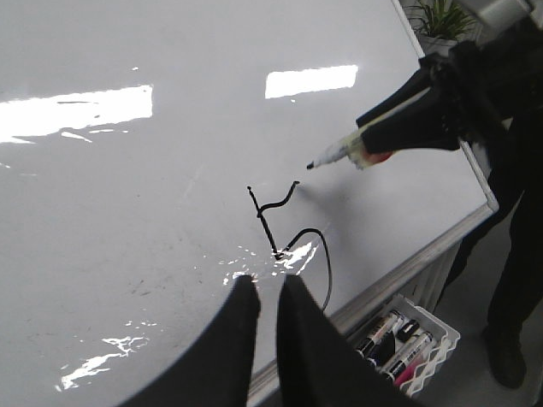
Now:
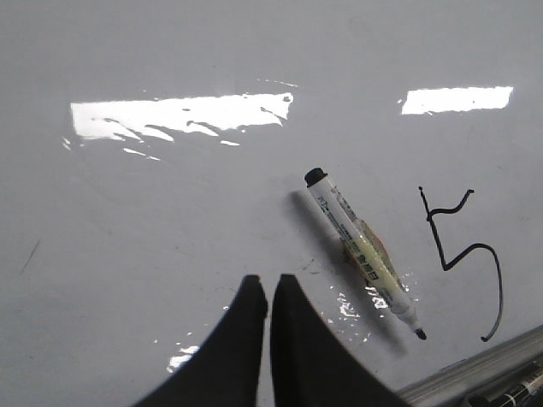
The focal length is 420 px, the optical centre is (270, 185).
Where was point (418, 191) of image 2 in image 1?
[247, 190]
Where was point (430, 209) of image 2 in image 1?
[260, 205]
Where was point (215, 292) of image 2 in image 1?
[30, 341]
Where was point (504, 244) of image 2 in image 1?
[330, 225]
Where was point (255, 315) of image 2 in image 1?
on the gripper
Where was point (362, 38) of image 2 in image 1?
[175, 45]
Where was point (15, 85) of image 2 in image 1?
out of view
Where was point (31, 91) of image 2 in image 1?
out of view
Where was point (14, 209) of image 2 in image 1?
out of view
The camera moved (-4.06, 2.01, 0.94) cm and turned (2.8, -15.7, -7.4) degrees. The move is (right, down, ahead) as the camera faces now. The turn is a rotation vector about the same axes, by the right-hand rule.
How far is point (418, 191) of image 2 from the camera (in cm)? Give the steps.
Match in image 1: (247, 190)
Lens distortion: small
With the camera's turn undone = (247, 190) rotated by (-2.8, 15.7, 7.4) degrees = (362, 215)
Disparity in x = 362 − 418 = -56 px
Pixels from centre = 362 − 270 = 92 px
Depth = (focal length × move right − pixels from centre × move ahead) / disparity = (420 × (-4.06) − 92 × 0.94) / (-56) = (-1705.2 − 86.48) / (-56) = -1791.68 / (-56) = 32.0 cm
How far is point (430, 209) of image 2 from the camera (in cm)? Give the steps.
Match in image 1: (260, 205)
Lens distortion: small
With the camera's turn undone = (260, 205) rotated by (-2.8, 15.7, 7.4) degrees = (373, 233)
Disparity in x = 373 − 430 = -57 px
Pixels from centre = 373 − 270 = 103 px
Depth = (focal length × move right − pixels from centre × move ahead) / disparity = (420 × (-4.06) − 103 × 0.94) / (-57) = (-1705.2 − 96.82) / (-57) = -1802.02 / (-57) = 31.6 cm
